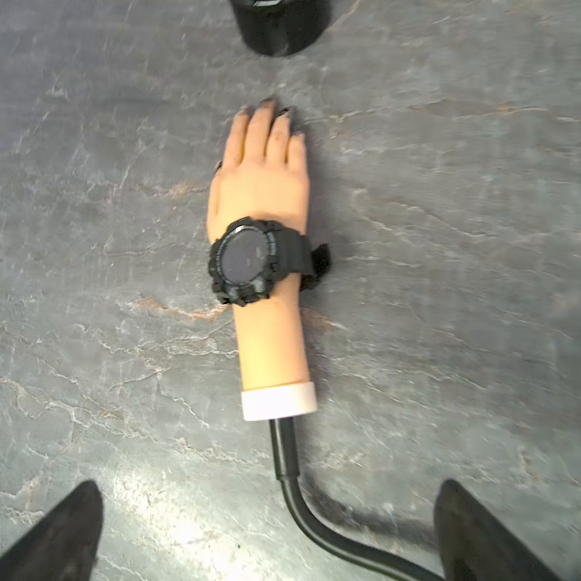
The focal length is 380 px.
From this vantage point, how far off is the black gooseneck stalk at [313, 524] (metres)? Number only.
0.231
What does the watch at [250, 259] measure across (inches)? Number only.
2.7
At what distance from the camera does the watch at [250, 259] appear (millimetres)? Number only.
240
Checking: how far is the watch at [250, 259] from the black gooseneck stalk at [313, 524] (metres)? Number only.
0.156
